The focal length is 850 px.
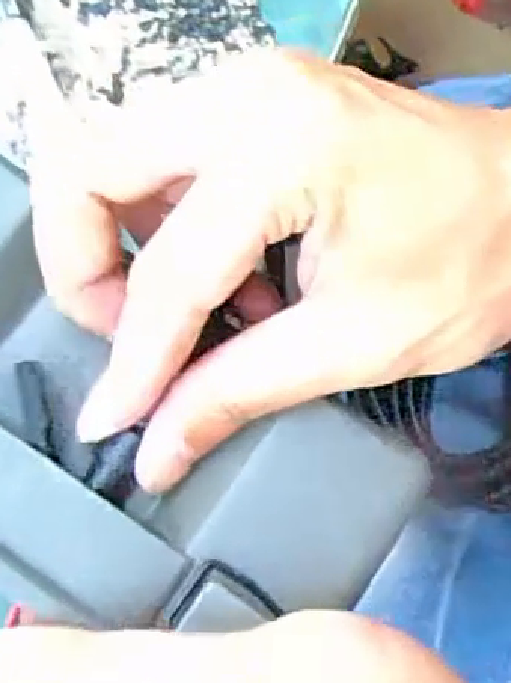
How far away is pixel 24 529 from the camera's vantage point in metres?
0.199

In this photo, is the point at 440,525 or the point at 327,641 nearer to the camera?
the point at 327,641

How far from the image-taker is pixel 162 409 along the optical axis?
20.0 centimetres

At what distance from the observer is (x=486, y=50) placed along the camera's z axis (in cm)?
139.4

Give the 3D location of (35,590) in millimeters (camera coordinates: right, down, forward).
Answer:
(-47, 54, 196)

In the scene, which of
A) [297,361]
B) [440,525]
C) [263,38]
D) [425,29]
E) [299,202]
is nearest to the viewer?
[299,202]

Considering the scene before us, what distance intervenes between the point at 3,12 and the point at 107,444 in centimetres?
18.1

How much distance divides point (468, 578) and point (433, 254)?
26.6 centimetres

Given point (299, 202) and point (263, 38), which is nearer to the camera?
point (299, 202)

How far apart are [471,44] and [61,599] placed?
138.2 cm

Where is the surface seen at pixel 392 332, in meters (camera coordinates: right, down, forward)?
(0.031, -0.002, 0.189)

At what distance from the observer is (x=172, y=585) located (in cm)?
20.0

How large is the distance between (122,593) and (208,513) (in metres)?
0.025

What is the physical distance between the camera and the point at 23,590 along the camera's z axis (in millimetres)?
196

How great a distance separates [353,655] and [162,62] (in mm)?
218

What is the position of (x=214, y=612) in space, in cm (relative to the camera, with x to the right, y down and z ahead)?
(-0.9, 6.0, 19.6)

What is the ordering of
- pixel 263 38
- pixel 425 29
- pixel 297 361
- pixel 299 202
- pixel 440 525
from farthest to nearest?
pixel 425 29
pixel 440 525
pixel 263 38
pixel 297 361
pixel 299 202

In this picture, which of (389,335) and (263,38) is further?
(263,38)

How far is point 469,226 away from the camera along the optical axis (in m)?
0.179

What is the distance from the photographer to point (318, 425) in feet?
0.685

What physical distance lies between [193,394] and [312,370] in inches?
1.10

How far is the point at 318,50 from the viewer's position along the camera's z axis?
310 mm

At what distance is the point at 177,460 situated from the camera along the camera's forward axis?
20.3 cm
